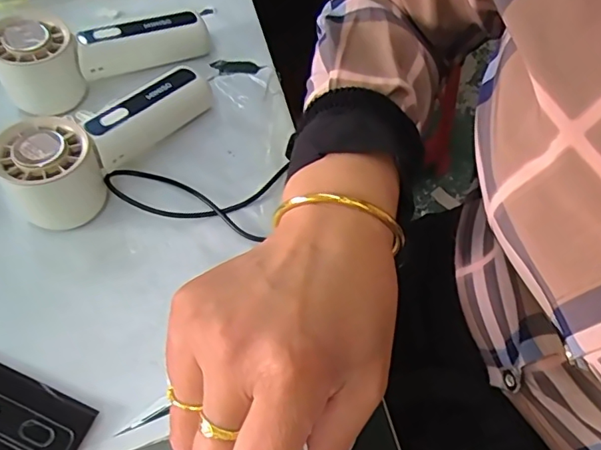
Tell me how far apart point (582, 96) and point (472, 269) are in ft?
0.552

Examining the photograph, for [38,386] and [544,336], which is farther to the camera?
[38,386]

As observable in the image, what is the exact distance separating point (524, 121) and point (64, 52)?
12.99 inches

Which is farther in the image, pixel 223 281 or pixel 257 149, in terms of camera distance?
pixel 257 149

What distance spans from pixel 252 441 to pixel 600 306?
133mm

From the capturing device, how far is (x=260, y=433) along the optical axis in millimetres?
181

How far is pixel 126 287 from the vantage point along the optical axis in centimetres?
34.5

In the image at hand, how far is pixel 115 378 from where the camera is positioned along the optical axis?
0.311 m

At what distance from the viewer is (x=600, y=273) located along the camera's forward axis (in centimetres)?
18.3

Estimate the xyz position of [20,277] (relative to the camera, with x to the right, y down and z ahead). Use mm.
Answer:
(-179, 34, 346)

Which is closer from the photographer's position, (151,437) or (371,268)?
(371,268)

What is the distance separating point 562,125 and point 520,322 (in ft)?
0.451

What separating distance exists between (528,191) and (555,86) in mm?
40

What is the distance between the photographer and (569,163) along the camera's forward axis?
18.2cm

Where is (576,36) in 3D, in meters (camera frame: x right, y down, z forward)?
(0.096, -0.066, 0.181)

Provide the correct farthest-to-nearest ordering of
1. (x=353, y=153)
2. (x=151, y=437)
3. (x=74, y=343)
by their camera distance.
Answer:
(x=74, y=343), (x=151, y=437), (x=353, y=153)

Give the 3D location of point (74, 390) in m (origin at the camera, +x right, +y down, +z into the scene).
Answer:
(-0.129, 0.095, 0.305)

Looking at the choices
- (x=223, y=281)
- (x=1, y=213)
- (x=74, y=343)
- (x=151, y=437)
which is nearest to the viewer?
(x=223, y=281)

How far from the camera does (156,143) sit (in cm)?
39.2

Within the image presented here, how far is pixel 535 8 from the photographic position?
189 mm

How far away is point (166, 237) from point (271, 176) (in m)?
0.085

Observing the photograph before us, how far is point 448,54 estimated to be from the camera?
1.126 feet

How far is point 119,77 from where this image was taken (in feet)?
1.443
